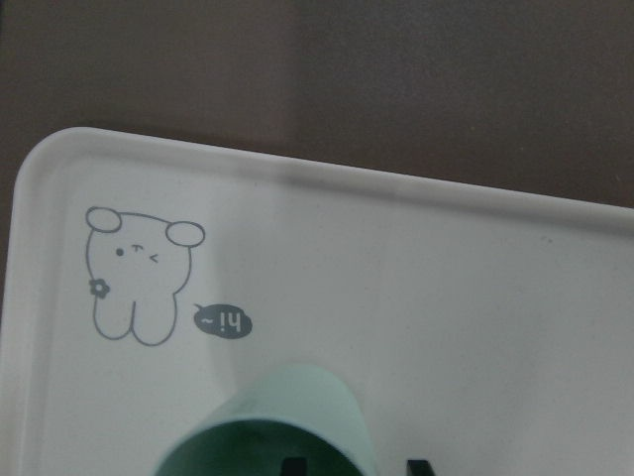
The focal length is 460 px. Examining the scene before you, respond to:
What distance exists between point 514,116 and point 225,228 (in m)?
0.141

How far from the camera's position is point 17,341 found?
8.88 inches

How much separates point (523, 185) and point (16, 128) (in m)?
0.246

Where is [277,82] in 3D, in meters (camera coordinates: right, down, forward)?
(-0.018, -0.072, 0.213)

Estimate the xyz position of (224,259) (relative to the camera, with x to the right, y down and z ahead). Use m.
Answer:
(-0.044, 0.011, 0.217)

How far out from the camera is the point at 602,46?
0.647 feet

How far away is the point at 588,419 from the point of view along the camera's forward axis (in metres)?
0.204

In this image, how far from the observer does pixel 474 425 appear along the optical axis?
0.209 metres

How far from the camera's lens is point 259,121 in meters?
0.215

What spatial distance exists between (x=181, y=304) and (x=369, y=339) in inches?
3.58

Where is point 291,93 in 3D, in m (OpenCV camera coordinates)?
(-0.012, -0.066, 0.213)

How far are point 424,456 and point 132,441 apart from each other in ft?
0.468

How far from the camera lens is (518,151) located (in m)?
0.204

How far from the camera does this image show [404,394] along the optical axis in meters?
0.212

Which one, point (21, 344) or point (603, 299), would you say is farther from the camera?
point (21, 344)

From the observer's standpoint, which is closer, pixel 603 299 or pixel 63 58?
pixel 603 299

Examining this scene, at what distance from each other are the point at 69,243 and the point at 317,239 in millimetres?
122

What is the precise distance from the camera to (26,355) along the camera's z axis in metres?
0.227

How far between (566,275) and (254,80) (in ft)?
0.545

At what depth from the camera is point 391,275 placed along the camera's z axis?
209 millimetres
